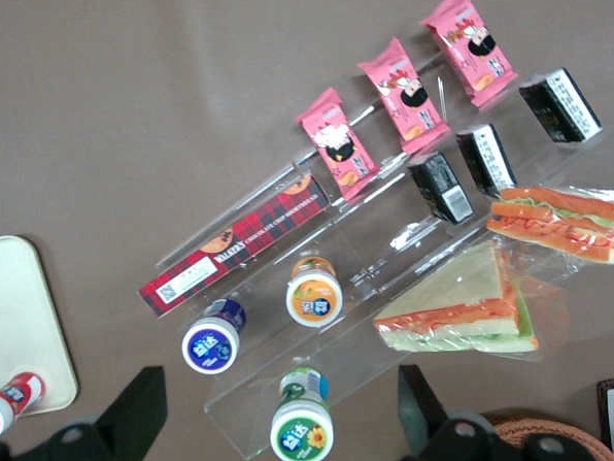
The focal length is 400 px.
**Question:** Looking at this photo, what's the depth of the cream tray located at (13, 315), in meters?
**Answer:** 0.574 meters

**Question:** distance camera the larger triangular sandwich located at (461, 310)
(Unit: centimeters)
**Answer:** 33.1 centimeters

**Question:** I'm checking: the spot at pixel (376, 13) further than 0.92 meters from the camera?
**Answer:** Nope

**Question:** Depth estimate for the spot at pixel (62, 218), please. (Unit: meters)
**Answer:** 0.553 meters

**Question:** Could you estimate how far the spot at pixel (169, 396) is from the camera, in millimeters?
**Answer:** 592 millimeters

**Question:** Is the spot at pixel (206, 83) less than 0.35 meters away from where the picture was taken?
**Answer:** Nope

